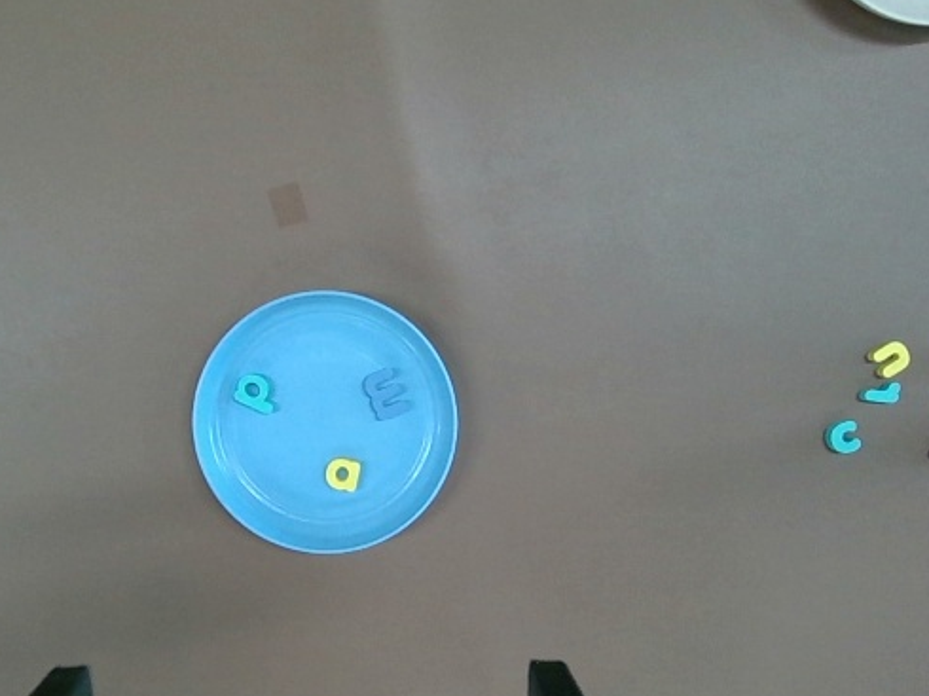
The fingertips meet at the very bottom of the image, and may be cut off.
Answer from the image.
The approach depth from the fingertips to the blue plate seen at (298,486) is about 16.0 in.
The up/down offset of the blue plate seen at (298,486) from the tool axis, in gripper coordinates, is 1.6 in down.
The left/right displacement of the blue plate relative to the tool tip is 1.5 in to the left.
